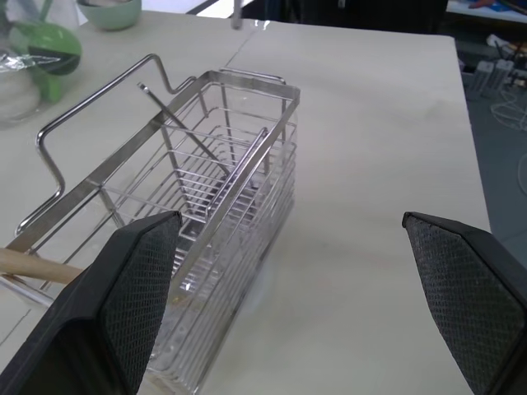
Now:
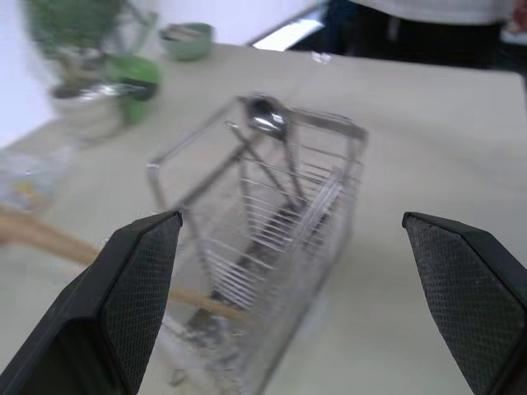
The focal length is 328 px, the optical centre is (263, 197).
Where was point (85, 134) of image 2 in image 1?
out of view
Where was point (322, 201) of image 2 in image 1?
[249, 166]
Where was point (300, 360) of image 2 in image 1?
[247, 334]
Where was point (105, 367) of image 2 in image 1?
on the gripper
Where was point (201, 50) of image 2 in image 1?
[129, 18]
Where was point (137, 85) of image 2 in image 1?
[50, 56]
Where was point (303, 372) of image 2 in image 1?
[250, 346]
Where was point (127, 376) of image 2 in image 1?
on the gripper
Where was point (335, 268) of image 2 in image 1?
[278, 238]
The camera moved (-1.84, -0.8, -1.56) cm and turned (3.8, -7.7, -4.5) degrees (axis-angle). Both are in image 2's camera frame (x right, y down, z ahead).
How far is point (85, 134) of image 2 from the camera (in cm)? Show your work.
Match in image 1: out of view, so can't triangulate
Estimated depth ~ 52.8 cm
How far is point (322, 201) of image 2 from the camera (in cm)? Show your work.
Match in image 1: (249, 166)
Lens distortion: small
With the camera's turn undone = (249, 166) rotated by (-3.8, 7.7, 4.5) degrees = (295, 189)
Disparity in x = 295 - 322 = -27 px
Pixels from centre = 295 - 263 = 32 px
Depth = (focal length * move right - pixels from centre * move ahead) / disparity = (328 * (-1.84) - 32 * (-1.56)) / (-27) = (-603.52 - (-49.92)) / (-27) = -553.6 / (-27) = 20.5 cm
